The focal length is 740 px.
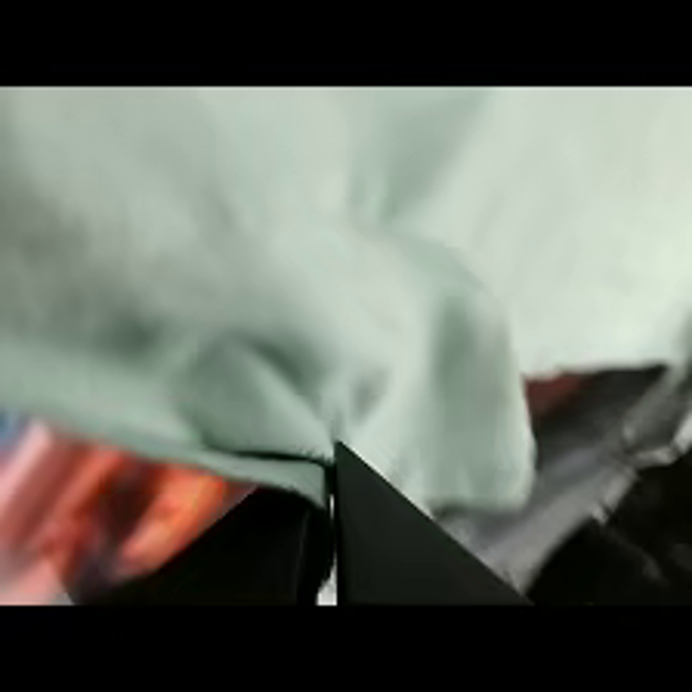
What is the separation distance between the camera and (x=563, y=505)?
630 millimetres

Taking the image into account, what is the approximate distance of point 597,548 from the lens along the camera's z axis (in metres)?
0.65

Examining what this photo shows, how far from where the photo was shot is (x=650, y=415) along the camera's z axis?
2.308 ft

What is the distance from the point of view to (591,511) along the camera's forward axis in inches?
27.18

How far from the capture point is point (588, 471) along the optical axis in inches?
25.51

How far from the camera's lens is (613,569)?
0.64 metres

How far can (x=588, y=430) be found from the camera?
591 millimetres
